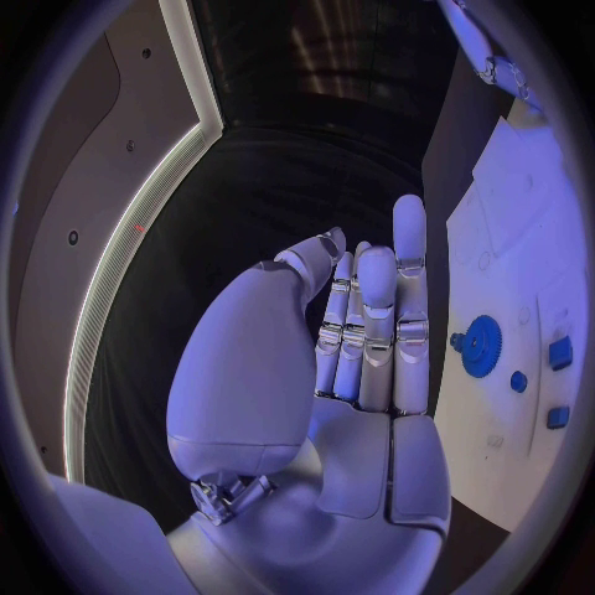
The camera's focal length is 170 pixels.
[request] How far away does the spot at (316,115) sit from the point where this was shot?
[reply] 85.8 cm.
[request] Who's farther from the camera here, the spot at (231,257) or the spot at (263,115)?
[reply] The spot at (263,115).
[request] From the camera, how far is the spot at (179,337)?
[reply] 64.6 cm.
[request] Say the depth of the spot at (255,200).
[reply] 80.4 cm.
